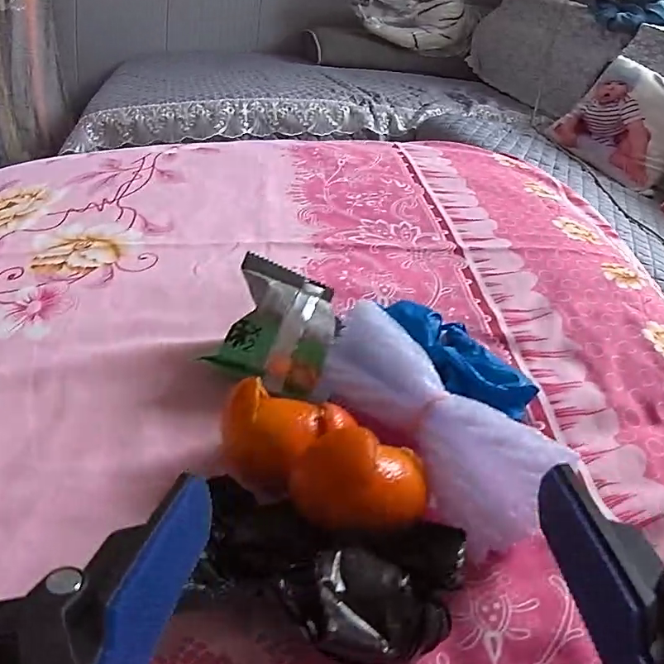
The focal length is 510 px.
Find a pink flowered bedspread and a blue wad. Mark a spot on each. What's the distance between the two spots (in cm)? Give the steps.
Pink flowered bedspread: pixel (60, 412), depth ≈ 23.8 cm
Blue wad: pixel (474, 354), depth ≈ 27.8 cm
Difference in the image plane ≈ 22.9 cm
Depth difference = 27.8 - 23.8 = 4.0 cm
Distance = √(difference in the image plane² + depth difference²) = √(22.9² + 4.0²) = 23.2 cm
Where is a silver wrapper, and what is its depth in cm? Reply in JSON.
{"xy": [284, 312], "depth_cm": 26.4}
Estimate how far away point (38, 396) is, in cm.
24.3
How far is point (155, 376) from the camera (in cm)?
26.9
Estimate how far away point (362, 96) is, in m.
1.369
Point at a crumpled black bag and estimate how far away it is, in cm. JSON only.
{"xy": [350, 585], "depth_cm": 15.3}
